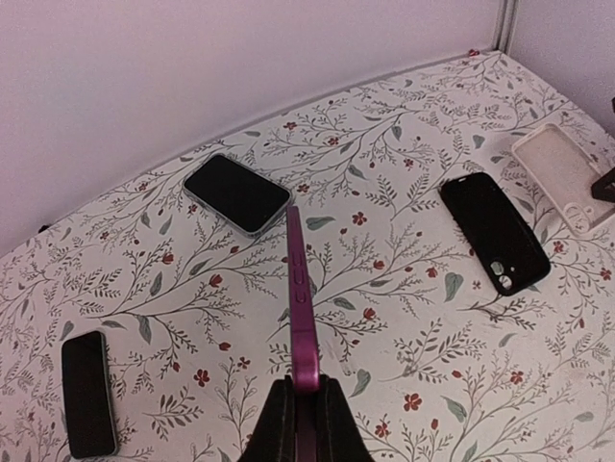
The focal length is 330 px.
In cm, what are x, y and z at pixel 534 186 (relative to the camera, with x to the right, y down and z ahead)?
(29.8, -5.2, 35.1)

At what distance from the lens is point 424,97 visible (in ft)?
1.54

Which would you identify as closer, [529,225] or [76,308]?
[529,225]

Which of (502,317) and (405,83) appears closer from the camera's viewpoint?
(502,317)

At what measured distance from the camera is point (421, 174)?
38.5 cm

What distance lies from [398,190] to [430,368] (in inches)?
8.08

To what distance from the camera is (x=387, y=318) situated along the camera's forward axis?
296mm

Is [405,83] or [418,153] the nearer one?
[418,153]

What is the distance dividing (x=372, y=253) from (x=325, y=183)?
4.38 inches

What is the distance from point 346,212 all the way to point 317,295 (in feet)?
0.34

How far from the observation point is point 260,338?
0.30 meters

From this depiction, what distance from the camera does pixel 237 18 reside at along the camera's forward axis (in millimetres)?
374

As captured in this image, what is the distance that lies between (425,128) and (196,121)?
341 mm

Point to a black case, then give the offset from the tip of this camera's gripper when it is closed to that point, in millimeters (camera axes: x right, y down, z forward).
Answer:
(495, 232), offset (210, -46, 226)

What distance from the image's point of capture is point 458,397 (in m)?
0.24

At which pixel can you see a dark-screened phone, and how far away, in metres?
(237, 195), 0.391 metres

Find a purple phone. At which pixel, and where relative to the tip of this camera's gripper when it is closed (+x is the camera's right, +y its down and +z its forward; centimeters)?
[300,299], offset (-0.2, -2.8, 1.0)

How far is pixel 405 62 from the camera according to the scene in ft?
1.76

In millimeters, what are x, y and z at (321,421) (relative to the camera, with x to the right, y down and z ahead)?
(4, 49, 72)

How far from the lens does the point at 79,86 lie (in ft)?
1.12
